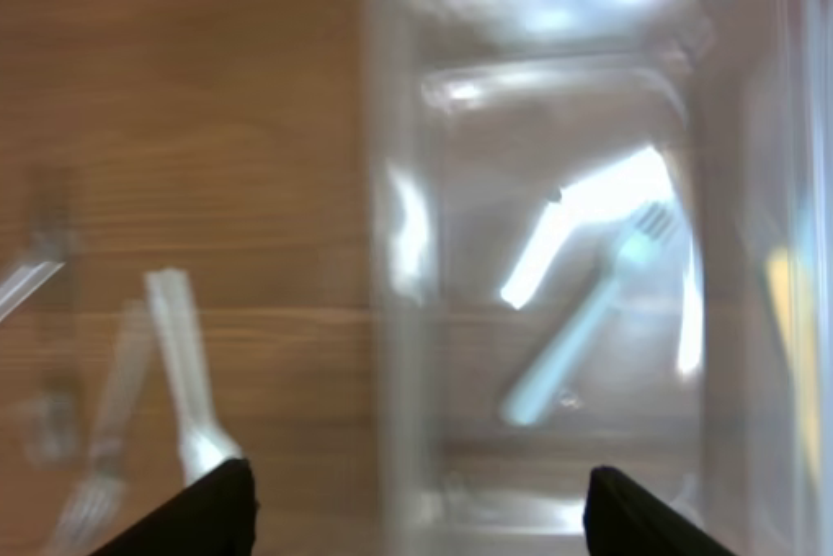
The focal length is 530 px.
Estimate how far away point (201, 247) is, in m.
0.353
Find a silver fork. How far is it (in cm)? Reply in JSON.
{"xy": [92, 504], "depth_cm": 36.3}
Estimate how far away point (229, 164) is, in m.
0.351
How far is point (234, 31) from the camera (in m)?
0.350
